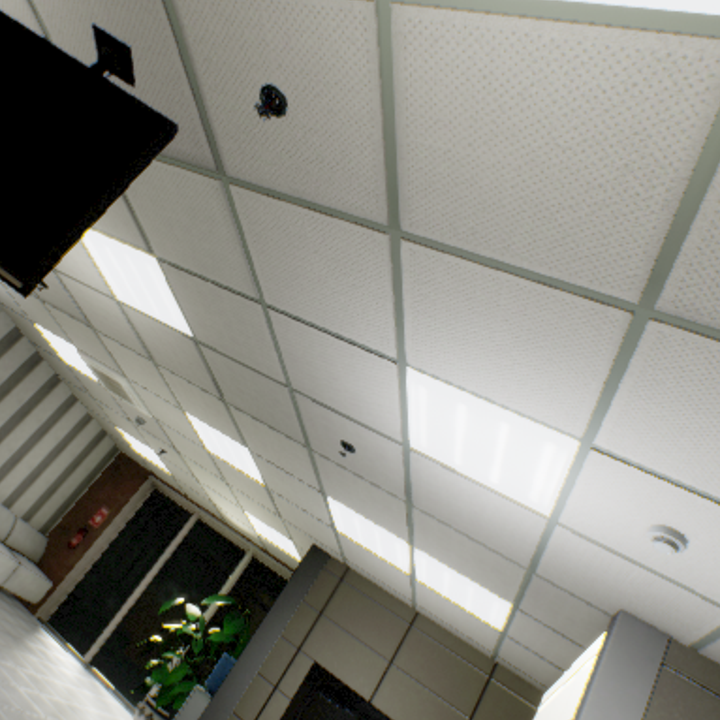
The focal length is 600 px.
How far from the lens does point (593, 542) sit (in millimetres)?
3878

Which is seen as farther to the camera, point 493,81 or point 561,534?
point 561,534

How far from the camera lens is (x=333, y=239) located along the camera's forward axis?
2.92 m

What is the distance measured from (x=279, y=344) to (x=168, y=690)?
7.27 meters

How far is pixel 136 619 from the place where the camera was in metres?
10.6

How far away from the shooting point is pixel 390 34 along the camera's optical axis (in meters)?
1.96

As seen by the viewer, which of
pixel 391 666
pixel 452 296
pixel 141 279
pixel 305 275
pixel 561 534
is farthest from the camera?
pixel 391 666

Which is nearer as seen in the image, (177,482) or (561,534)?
(561,534)

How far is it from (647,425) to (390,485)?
8.43 feet

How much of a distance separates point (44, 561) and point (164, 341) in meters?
8.23

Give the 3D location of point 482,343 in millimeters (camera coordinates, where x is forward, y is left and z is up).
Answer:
(2940, -552, 87)

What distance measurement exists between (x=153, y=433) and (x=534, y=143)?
8.16 meters

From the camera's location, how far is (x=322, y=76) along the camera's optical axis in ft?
7.22

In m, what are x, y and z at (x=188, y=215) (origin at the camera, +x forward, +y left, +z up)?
(3.47, 1.04, 0.87)

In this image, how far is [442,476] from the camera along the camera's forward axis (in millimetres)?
4326

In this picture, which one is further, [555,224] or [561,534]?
[561,534]

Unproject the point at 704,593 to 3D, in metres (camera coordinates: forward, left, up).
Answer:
(3.61, -1.82, -1.25)

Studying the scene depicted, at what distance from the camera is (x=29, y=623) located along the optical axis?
9605 mm

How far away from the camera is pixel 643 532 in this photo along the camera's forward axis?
347 cm

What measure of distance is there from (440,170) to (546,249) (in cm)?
48

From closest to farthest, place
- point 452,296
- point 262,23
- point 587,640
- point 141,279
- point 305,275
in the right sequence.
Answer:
point 262,23, point 452,296, point 305,275, point 141,279, point 587,640

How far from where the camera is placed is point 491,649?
23.4 feet

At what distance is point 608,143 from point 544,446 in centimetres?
184
